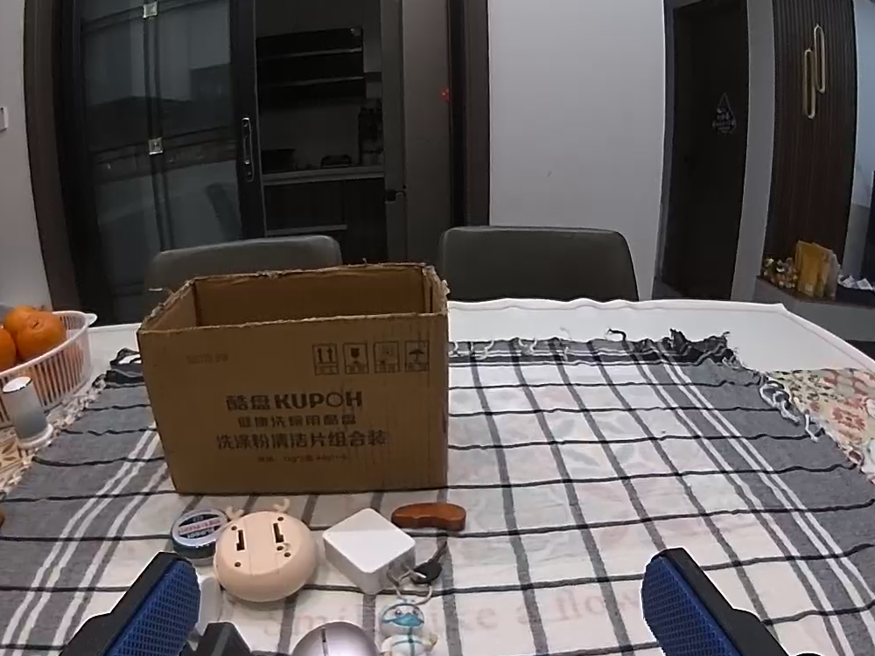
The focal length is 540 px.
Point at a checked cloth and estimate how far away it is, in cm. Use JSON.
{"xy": [586, 498], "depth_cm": 41.8}
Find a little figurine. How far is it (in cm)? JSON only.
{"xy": [409, 640], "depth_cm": 28.3}
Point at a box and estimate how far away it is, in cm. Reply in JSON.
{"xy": [306, 380], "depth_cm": 37.9}
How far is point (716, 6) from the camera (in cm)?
229.9
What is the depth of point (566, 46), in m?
1.362
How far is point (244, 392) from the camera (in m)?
0.381
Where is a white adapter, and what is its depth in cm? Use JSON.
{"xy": [369, 548], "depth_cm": 34.7}
